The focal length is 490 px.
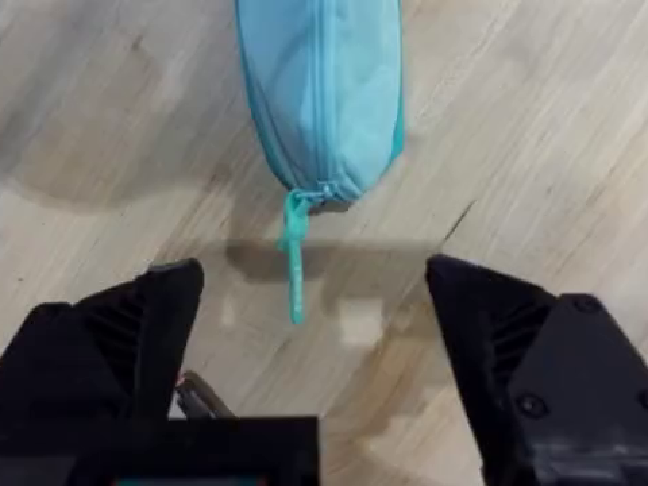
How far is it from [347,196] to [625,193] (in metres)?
0.183

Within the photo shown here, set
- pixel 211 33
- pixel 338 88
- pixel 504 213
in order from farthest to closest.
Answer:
pixel 504 213
pixel 211 33
pixel 338 88

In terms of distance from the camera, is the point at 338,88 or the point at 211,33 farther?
the point at 211,33

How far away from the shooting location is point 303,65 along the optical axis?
20.2 centimetres

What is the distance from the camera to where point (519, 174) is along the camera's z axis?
29.5 centimetres

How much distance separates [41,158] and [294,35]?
0.170 m

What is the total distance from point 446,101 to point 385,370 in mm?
163

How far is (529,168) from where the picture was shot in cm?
29.5

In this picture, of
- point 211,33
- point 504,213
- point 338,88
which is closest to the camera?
point 338,88

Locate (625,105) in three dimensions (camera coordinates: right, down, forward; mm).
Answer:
(178, -81, 295)

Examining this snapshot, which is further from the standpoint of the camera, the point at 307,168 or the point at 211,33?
the point at 211,33

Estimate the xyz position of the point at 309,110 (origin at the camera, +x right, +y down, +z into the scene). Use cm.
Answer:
(-0.6, -5.6, 20.6)

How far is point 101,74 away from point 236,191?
0.100 meters

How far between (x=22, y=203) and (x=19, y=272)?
4.0 cm

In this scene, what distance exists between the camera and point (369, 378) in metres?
0.301

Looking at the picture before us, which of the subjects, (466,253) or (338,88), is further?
(466,253)

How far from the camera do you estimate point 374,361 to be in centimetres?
30.0

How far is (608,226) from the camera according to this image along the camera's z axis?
301 millimetres

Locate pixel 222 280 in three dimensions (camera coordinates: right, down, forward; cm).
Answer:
(-6.0, 2.2, 29.0)

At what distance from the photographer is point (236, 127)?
282 millimetres

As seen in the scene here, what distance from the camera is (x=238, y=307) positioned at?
0.958ft

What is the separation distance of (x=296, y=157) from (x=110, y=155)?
0.405 ft

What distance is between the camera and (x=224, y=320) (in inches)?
11.51
